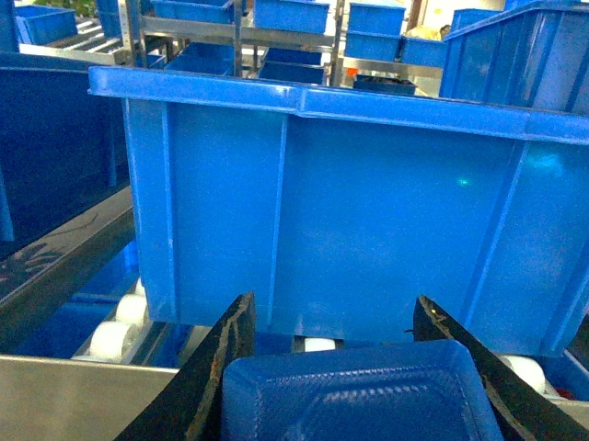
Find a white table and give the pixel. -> white table not visible
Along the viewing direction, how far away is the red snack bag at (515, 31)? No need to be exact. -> can't see any red snack bag
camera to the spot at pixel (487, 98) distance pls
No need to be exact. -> approx. 71 cm
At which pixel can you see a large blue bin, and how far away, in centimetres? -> (368, 202), 22 cm
